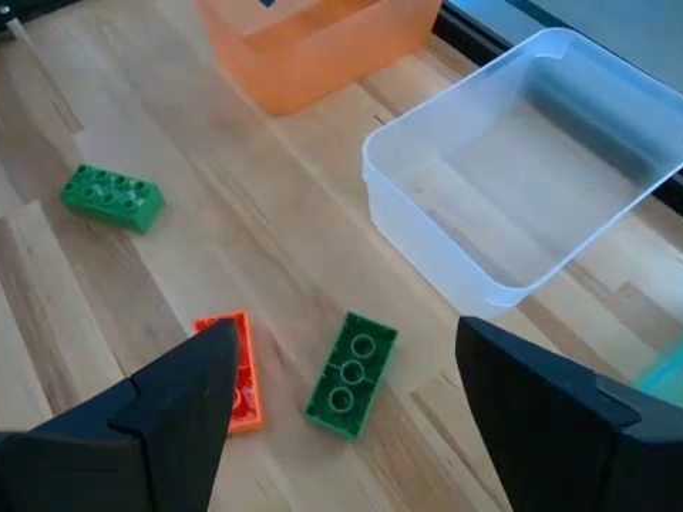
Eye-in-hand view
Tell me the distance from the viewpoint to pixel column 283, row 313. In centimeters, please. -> 29.1 cm, roughly.
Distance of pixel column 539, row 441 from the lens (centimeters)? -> Depth: 7.6 cm.
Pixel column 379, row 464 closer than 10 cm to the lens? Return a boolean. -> false
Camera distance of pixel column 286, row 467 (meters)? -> The depth is 0.248 m.
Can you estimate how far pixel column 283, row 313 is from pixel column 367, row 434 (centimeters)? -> Around 8.8 cm.
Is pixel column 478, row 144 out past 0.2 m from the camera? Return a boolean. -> true
